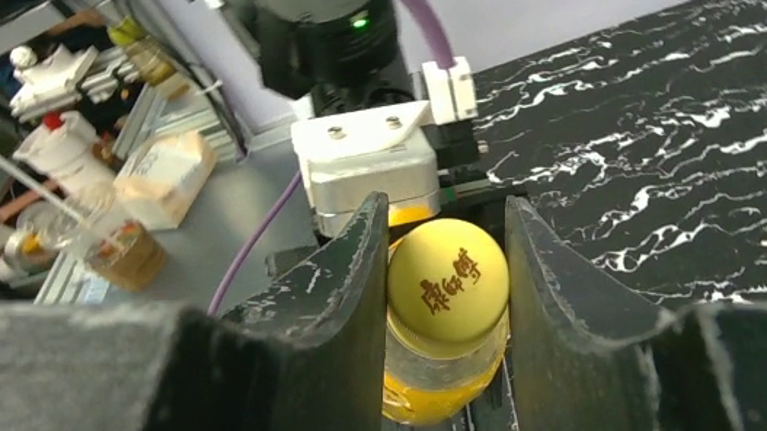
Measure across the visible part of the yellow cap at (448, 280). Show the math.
Physical span: about 3.2 cm
Edges: (448, 219), (448, 357)
Apparent span = 357 - 219 = 138 px
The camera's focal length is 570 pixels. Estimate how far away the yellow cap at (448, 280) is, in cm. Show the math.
Distance = focal length * physical span / apparent span = 570 * 3.2 / 138 = 13.2 cm
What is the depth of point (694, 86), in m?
0.686
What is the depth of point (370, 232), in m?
0.113
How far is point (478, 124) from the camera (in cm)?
76.3
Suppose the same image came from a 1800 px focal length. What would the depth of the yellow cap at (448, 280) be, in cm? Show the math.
Distance = focal length * physical span / apparent span = 1800 * 3.2 / 138 = 41.7 cm
